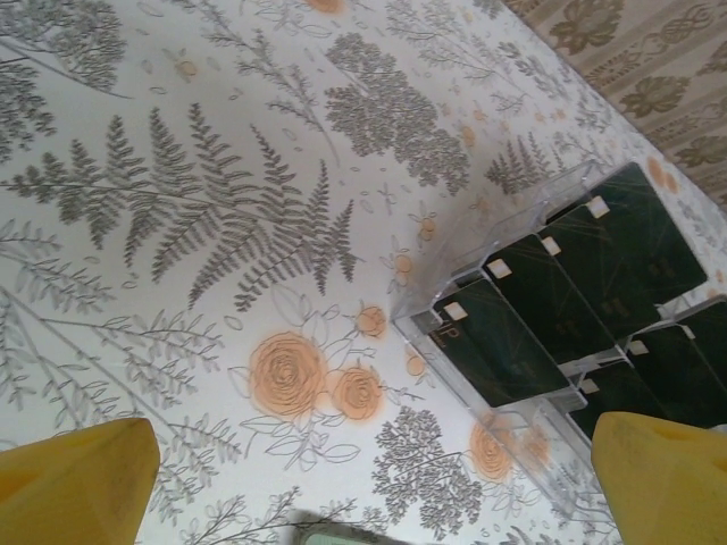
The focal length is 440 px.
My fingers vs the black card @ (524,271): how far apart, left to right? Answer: Right 8.2 cm.
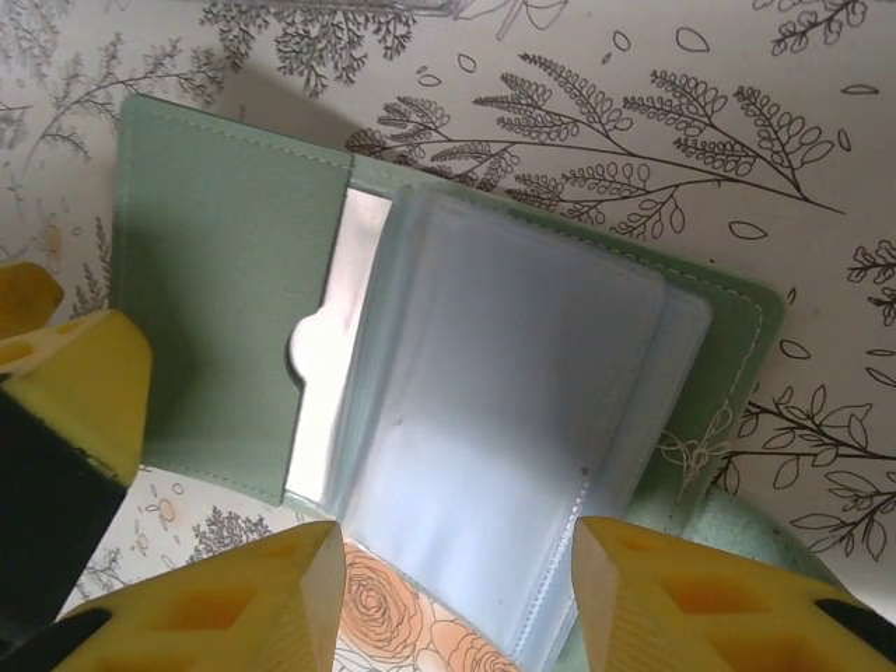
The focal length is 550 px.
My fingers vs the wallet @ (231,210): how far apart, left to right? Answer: Left 5.7 cm.
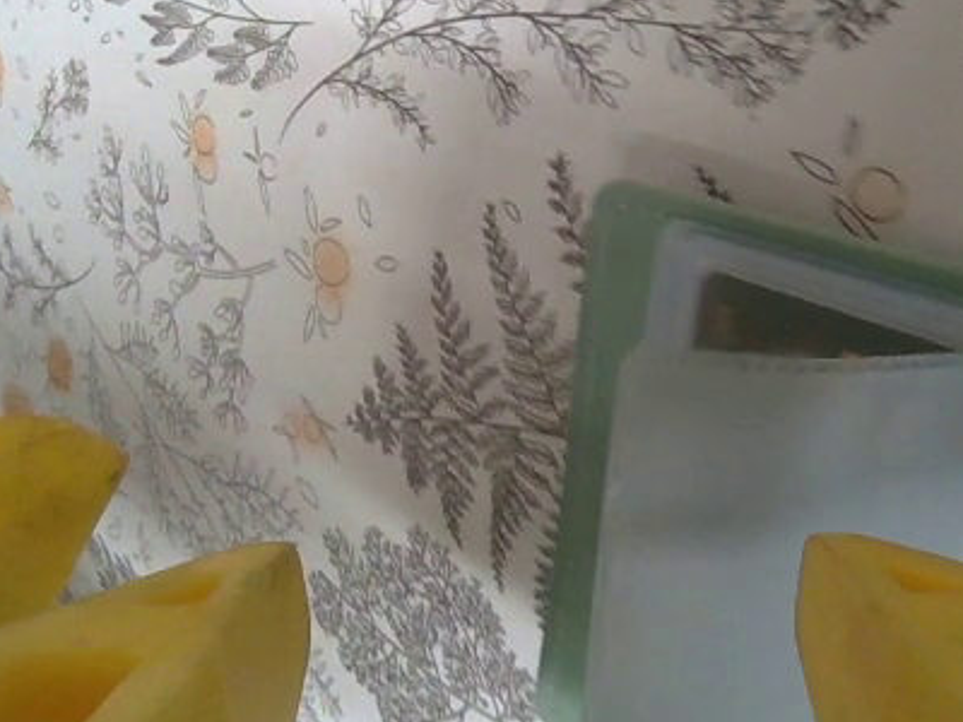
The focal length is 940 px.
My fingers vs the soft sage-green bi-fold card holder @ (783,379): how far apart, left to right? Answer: Right 3.2 cm.
